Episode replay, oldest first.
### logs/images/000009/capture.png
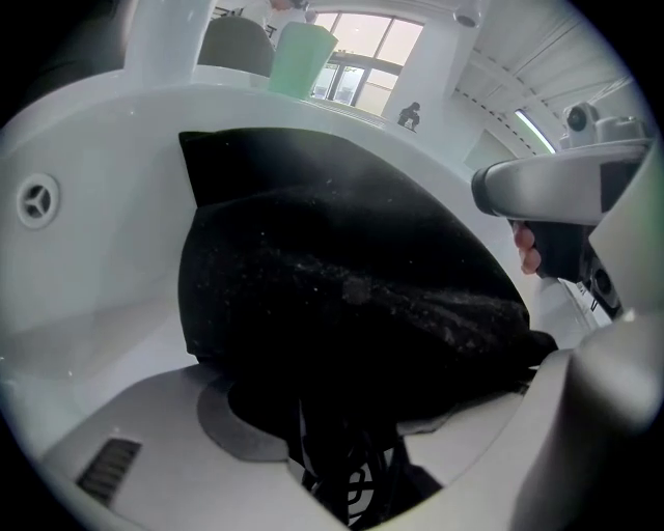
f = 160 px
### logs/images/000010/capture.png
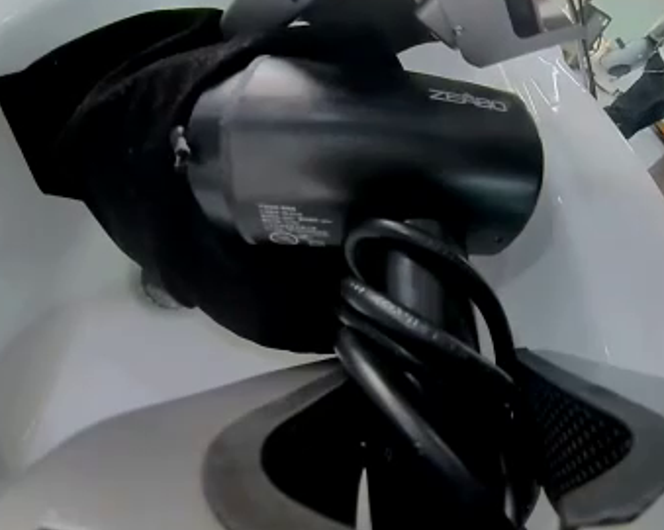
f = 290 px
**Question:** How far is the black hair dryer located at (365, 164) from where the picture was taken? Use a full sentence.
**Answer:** The black hair dryer located at (365, 164) sits 8 cm from the camera.

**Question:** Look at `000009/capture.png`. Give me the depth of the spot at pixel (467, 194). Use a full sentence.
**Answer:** Measured from the camera, the spot at pixel (467, 194) is 15 cm away.

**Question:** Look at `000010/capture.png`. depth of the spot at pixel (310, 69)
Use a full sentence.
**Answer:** The z-distance from the camera to the spot at pixel (310, 69) is 8 cm.

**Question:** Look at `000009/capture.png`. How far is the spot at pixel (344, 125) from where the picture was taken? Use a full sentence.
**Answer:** The estimated depth of the spot at pixel (344, 125) from the camera is 17 cm.

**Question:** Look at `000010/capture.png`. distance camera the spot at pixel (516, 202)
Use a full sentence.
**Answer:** The camera is separated from the spot at pixel (516, 202) by 8 cm.

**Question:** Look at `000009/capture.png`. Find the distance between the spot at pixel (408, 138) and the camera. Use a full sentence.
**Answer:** The scene depth at the spot at pixel (408, 138) is 16 cm.

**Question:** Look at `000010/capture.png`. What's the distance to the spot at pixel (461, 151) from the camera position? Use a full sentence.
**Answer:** The estimated depth of the spot at pixel (461, 151) from the camera is 8 cm.

